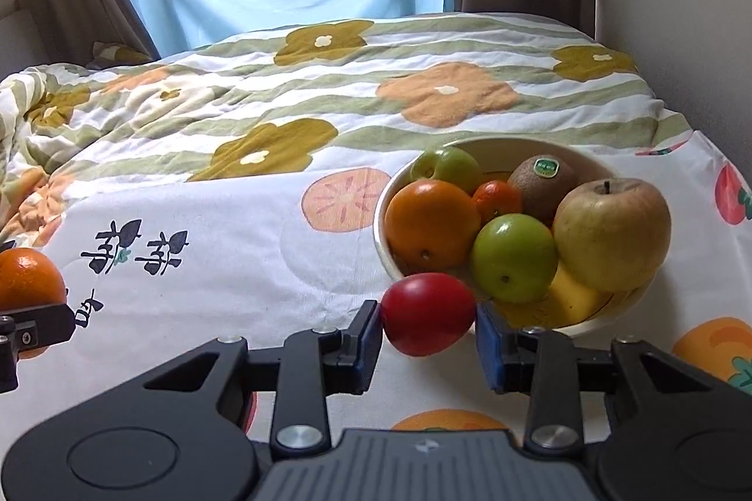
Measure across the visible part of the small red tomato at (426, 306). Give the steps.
True size ≈ 2.6 cm
Opposite edges: (417, 275), (441, 352)
Apparent size = sqrt((441 - 417)^2 + (352 - 275)^2) = 81 px
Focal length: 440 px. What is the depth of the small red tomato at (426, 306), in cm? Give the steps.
Depth = focal length * true size / apparent size = 440 * 2.6 / 81 = 14.1 cm
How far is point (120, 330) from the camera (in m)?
0.263
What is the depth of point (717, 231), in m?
0.312
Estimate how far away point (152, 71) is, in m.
1.053
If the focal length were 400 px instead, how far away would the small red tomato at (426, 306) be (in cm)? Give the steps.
Depth = focal length * true size / apparent size = 400 * 2.6 / 81 = 12.8 cm
